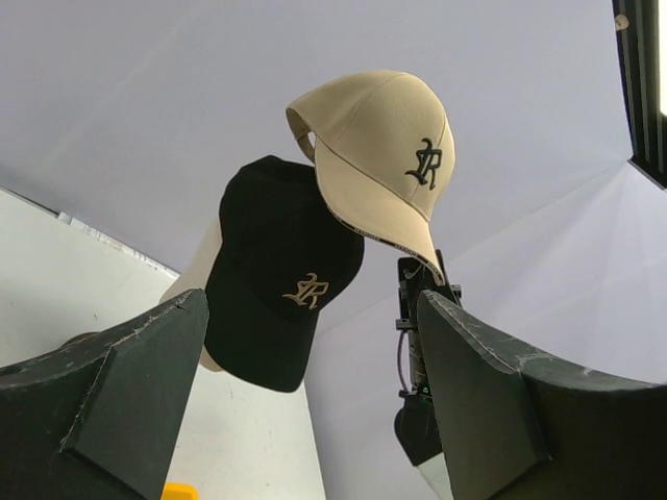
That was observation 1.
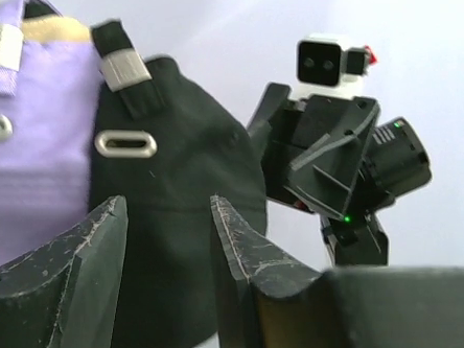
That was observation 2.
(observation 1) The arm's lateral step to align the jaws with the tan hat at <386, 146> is 2.4 in right.
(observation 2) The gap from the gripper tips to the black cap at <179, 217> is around 1.0 in.
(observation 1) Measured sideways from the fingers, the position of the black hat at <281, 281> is 1.6 in left.
